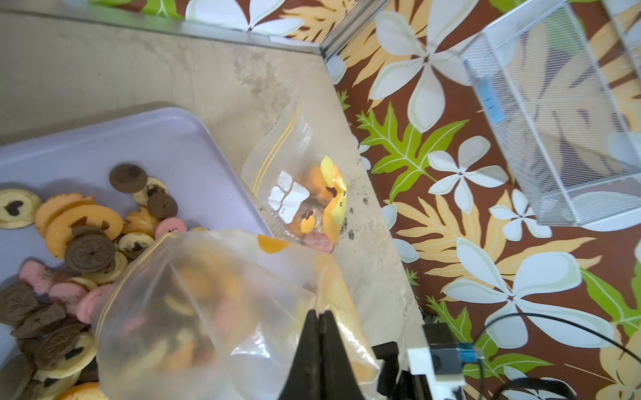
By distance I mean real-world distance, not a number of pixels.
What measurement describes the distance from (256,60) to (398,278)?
525 mm

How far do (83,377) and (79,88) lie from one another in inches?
9.83

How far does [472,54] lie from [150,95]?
1.389 feet

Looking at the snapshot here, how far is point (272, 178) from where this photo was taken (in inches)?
11.10

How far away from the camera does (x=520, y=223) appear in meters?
0.435

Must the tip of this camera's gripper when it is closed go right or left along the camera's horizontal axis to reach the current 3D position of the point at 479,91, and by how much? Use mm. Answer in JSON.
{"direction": "right", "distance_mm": 241}

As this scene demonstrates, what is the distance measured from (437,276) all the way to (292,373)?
2.056 ft

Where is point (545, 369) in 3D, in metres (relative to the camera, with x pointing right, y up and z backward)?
(0.483, -0.344, -0.478)

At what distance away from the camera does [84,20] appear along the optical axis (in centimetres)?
25.2

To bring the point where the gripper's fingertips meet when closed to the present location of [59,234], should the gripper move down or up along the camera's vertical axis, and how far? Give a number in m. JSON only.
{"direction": "up", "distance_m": 0.022}

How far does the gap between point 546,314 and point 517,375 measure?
179 mm

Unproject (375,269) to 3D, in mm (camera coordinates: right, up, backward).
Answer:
(122, -145, -486)

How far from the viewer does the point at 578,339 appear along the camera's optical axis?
16.76 inches

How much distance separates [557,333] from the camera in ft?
1.459

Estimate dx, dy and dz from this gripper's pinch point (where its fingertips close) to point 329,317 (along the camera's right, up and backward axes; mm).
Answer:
(4, 6, 7)

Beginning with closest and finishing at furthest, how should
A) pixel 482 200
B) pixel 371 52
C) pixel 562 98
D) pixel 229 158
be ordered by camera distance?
pixel 229 158, pixel 562 98, pixel 482 200, pixel 371 52

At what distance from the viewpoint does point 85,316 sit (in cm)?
17.6

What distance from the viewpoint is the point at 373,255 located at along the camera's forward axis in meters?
0.494

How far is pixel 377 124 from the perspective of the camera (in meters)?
0.567

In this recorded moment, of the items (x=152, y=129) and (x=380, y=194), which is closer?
(x=152, y=129)

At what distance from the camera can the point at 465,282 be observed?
0.540 m

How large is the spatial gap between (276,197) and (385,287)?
0.352 m

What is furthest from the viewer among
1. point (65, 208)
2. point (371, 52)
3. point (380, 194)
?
point (380, 194)

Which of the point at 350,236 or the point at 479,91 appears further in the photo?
the point at 350,236

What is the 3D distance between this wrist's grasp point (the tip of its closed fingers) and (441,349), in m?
0.166

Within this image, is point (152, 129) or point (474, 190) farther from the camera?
point (474, 190)

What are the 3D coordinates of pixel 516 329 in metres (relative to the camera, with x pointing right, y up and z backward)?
(0.435, -0.271, -0.493)
